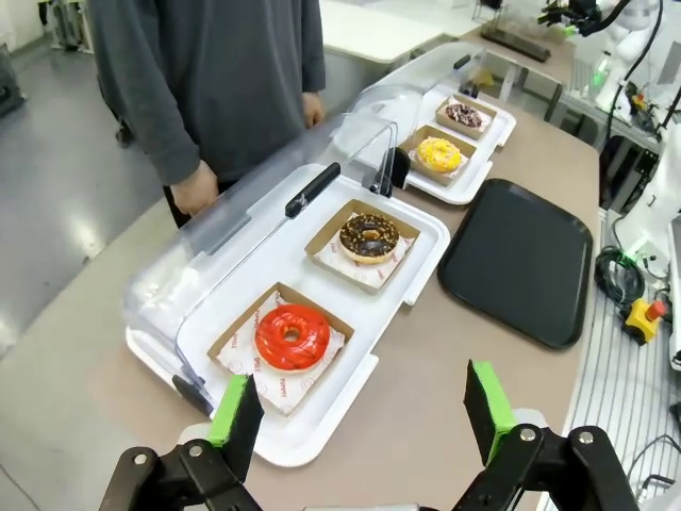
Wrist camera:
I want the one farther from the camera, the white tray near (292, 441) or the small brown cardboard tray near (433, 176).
The small brown cardboard tray lies farther out.

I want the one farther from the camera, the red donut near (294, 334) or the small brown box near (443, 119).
The small brown box lies farther out.

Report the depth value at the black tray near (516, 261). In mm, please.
Depth: 628 millimeters.

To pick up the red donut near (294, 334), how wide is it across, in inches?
I'd estimate 3.5 inches.

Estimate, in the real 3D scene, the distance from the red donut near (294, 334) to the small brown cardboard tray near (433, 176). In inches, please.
It comes to 16.8 inches.

